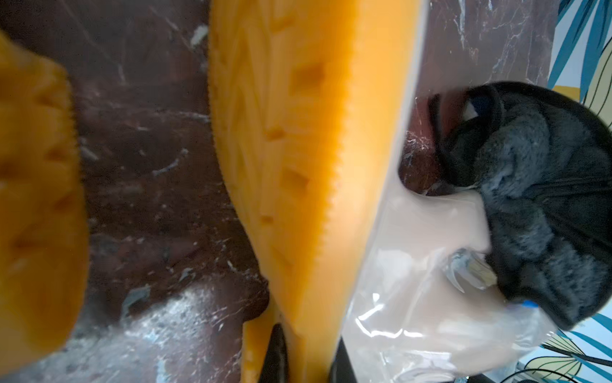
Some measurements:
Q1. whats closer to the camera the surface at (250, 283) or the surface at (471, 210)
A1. the surface at (250, 283)

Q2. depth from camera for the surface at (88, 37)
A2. 8.0 cm

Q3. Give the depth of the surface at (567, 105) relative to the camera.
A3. 16.8 cm

